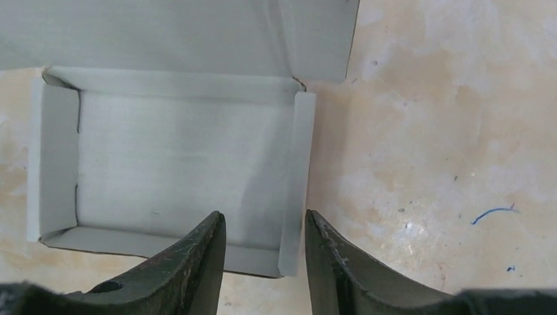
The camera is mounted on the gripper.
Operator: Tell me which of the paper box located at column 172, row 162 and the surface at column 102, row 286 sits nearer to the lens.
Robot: surface at column 102, row 286
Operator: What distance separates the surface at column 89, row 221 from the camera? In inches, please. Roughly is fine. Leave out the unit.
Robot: 7
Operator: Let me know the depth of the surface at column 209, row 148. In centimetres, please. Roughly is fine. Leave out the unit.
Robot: 18
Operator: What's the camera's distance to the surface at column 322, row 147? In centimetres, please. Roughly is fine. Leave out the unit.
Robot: 17
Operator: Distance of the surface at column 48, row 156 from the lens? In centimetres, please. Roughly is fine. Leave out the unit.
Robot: 17
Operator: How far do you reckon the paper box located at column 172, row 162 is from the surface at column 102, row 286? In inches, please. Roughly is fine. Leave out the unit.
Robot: 5
